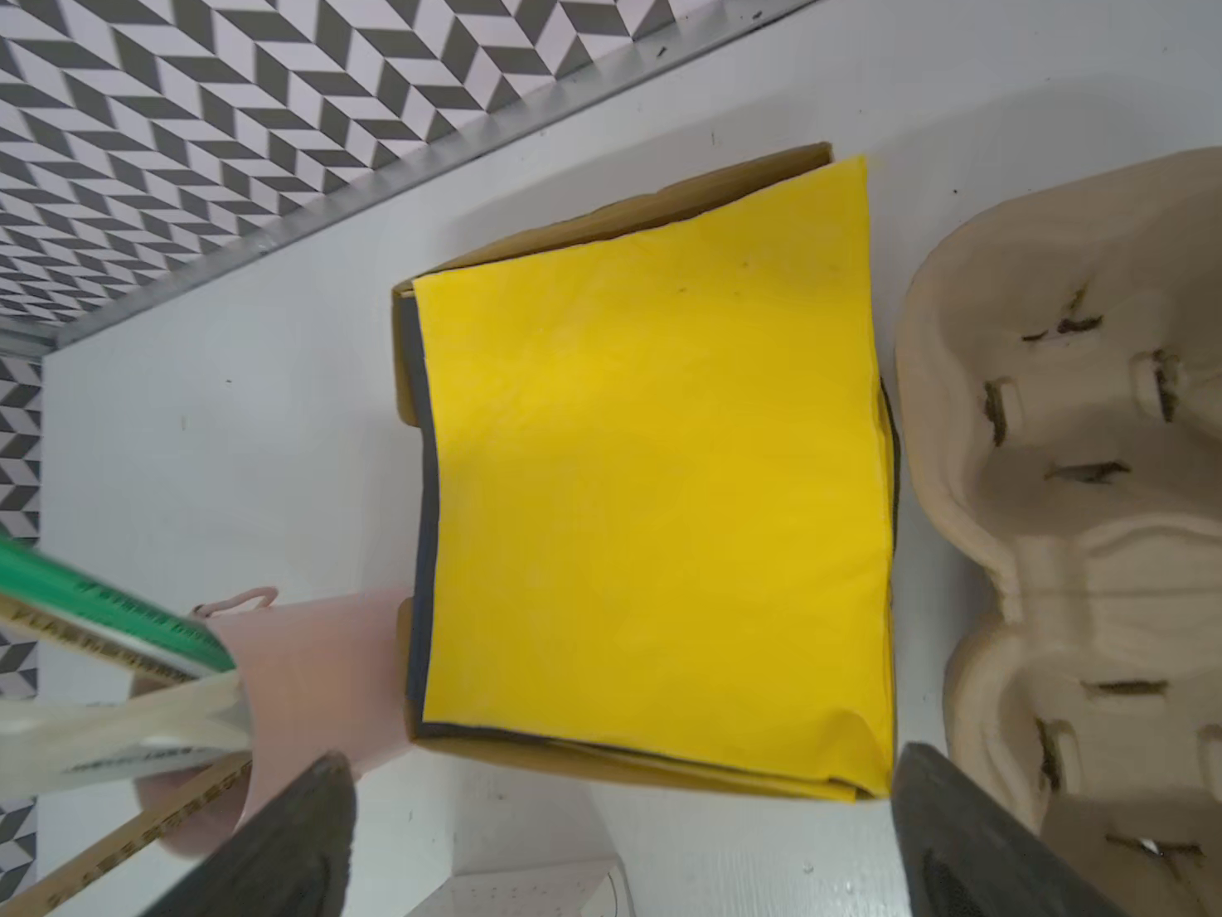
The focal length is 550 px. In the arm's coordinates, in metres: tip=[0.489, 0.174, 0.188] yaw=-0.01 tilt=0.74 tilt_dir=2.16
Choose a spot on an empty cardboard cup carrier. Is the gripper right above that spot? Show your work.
Empty cardboard cup carrier: pixel (1134, 511)
Where the gripper would land: (745, 658)
Gap right in the picture ≈ 0.108 m
Gap up in the picture ≈ 0.046 m
Picture right, in the arm's axes = (cos(yaw), sin(yaw)) = (cos(-0.01), sin(-0.01)) = (1.000, -0.010)
Picture up, in the arm's axes = (-sin(yaw), cos(yaw)) = (0.010, 1.000)
Move = gap right × picture right + gap up × picture up = 0.108 × (1.000, -0.010) + 0.046 × (0.010, 1.000) = (0.108, 0.045) m
Goal = tip + move = (0.489, 0.174) + (0.108, 0.045) = (0.597, 0.219) m
Length of the move = √(0.108² + 0.045²) = 0.117 m
Lined up (within 0.02 m)? 0.117 ≥ 0.02, so no
